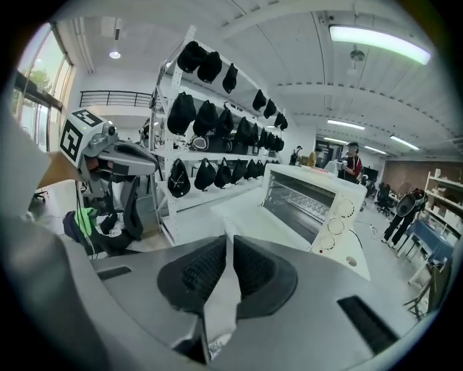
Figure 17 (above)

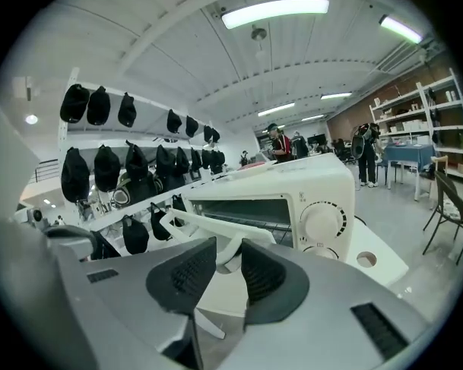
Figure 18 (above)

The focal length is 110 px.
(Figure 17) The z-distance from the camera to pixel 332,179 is 32 centimetres.
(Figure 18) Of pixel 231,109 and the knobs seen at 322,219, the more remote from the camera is pixel 231,109.
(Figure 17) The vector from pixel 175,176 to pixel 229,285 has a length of 100 centimetres.
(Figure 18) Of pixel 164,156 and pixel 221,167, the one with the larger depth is pixel 221,167.
